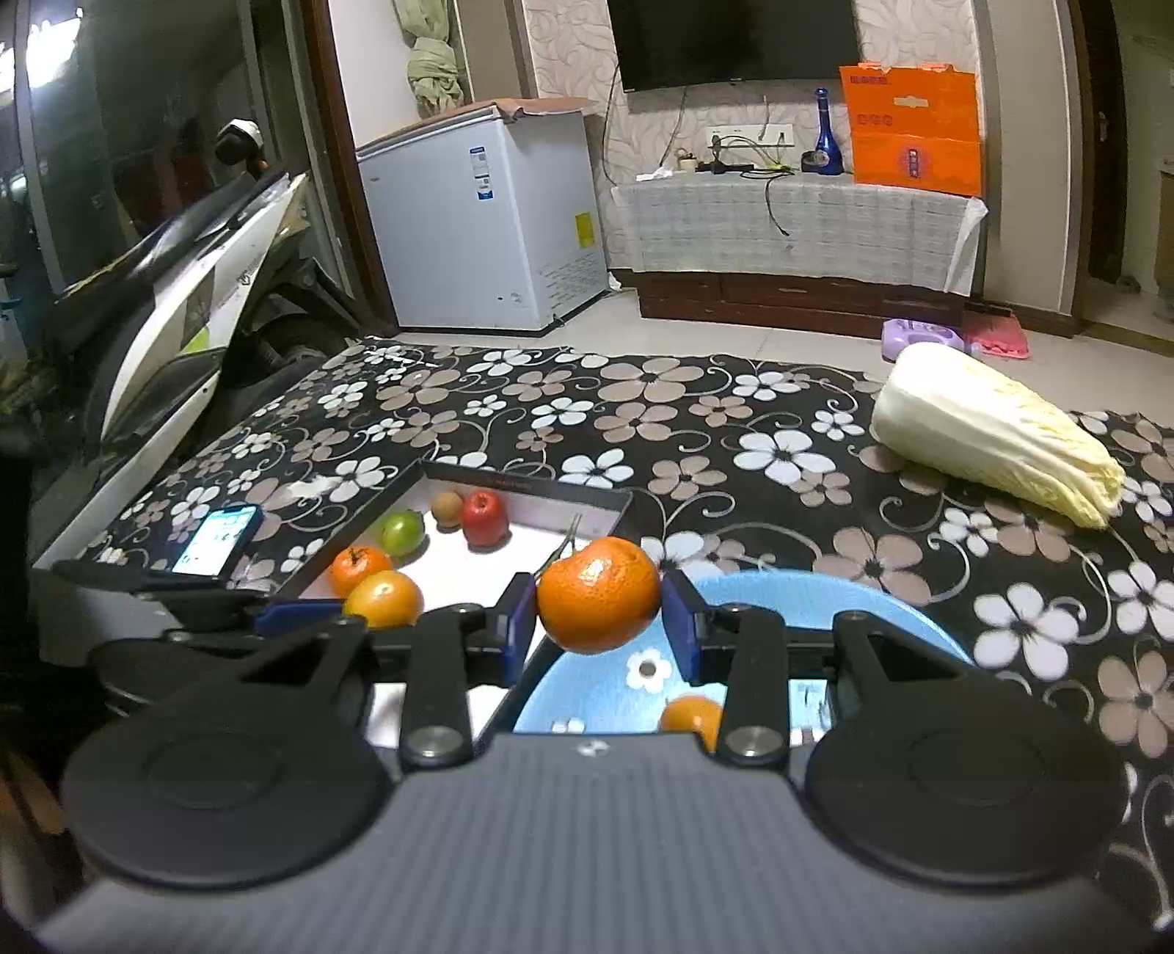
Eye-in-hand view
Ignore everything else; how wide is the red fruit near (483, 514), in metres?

0.031 m, roughly.

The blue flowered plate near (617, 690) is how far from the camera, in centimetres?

It's 23.8 cm away.

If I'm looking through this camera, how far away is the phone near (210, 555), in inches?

Roughly 14.8 in from the viewpoint.

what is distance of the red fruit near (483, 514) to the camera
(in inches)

The depth is 13.5 in.

